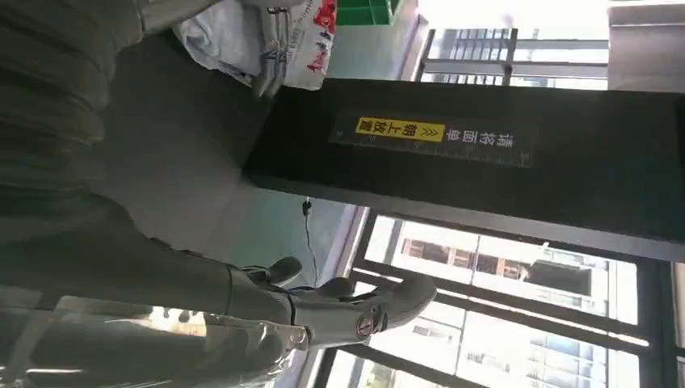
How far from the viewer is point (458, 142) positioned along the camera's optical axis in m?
0.345

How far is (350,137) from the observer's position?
0.382 metres

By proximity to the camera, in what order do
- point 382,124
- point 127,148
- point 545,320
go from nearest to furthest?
point 127,148
point 382,124
point 545,320

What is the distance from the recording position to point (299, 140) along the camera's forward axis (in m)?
0.399

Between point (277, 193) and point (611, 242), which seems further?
point (277, 193)

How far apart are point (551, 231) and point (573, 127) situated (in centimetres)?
10.3

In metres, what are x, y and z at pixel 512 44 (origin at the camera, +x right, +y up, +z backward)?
(1.579, 1.413, -3.227)

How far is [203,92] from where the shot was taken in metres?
0.327

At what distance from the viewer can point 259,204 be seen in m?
0.444

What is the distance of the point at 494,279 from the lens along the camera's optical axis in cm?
290.3

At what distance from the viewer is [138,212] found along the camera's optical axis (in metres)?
0.288

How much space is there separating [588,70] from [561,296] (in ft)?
6.519

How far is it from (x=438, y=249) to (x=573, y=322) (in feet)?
3.677

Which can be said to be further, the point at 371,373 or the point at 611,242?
the point at 371,373

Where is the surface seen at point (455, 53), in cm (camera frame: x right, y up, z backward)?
(113.6, 144.6, -351.8)

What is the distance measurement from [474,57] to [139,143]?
3.709 m

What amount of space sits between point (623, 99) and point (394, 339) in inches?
109.56

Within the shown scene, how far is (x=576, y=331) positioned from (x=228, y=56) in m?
3.066

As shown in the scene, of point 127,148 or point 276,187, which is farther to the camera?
point 276,187

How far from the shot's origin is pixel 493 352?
2.621 m

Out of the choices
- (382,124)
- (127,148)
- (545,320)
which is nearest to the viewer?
(127,148)

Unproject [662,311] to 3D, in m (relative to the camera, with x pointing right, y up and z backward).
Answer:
(1.998, -0.718, -2.164)

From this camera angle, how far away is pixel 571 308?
2620mm
